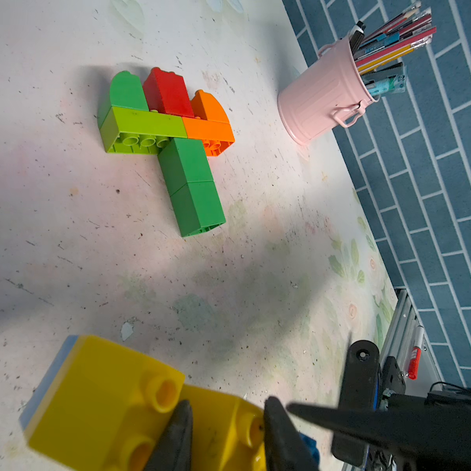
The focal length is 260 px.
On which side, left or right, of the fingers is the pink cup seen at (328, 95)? right
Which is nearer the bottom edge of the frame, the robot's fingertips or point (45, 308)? the robot's fingertips
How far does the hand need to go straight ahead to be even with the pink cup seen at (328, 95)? 14.2 inches
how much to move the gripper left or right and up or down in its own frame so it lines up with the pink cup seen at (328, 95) right by 5.6 inches, up by 4.1 inches
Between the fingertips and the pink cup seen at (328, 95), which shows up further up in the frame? the pink cup seen at (328, 95)
